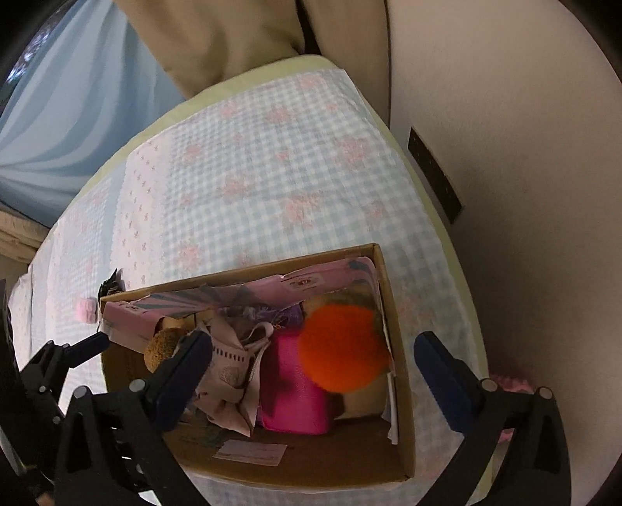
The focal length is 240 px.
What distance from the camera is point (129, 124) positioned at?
1.959 feet

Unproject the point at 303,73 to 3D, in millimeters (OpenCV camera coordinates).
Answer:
(-15, -393, 375)

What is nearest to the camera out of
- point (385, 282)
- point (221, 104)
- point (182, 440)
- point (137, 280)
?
point (385, 282)

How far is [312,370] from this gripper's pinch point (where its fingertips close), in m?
0.064

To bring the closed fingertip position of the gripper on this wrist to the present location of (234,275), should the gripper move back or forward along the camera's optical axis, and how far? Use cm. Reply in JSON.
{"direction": "forward", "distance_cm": 4.5}

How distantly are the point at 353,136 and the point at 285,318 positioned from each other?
0.853 ft

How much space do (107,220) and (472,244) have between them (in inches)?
32.30

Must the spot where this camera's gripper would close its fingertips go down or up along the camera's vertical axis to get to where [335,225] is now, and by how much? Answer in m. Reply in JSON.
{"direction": "up", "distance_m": 0.081}

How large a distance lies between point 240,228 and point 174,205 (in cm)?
15.4

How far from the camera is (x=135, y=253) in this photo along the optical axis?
344 millimetres

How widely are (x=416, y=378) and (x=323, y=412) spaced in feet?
0.322

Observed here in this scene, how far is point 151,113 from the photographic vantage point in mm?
605

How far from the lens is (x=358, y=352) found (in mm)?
165

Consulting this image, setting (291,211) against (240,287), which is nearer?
(240,287)

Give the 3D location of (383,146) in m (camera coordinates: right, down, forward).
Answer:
(0.099, -0.160, 0.286)

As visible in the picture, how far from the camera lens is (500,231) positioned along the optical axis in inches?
12.35

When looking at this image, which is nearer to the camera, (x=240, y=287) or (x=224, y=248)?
(x=240, y=287)

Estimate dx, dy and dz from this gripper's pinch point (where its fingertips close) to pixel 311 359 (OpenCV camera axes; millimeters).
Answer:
(0, 36, 45)

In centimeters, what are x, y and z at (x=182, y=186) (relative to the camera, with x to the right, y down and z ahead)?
(-22.1, -13.4, 35.4)

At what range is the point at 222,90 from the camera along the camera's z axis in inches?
16.74

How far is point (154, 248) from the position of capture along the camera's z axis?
0.333m

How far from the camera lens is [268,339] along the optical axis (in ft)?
0.668

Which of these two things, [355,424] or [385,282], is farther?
[355,424]

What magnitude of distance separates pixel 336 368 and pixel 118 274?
0.424 metres

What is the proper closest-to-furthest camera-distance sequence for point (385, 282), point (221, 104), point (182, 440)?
point (385, 282) → point (182, 440) → point (221, 104)

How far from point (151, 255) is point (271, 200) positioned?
22.6 cm

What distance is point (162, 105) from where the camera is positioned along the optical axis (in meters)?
0.597
